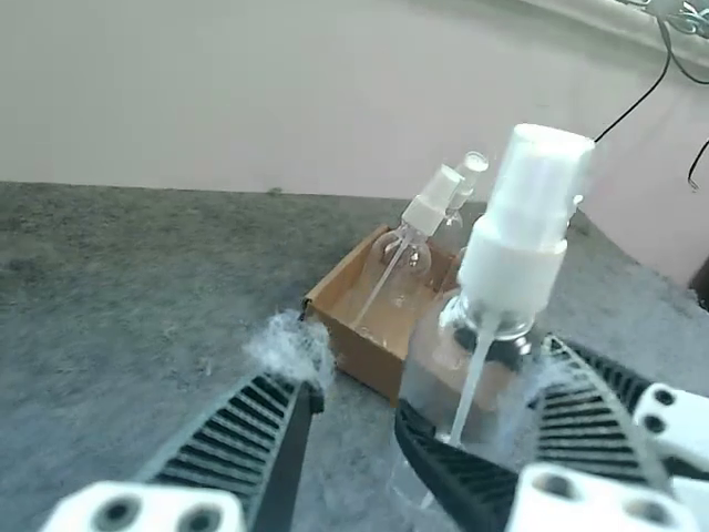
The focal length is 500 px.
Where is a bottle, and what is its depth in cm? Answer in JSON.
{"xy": [392, 277], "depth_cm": 32.9}
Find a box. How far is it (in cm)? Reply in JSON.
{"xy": [374, 365], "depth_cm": 33.0}
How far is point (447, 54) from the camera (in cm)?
50.6
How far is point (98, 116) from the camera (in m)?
0.41
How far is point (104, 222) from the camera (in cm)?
40.7
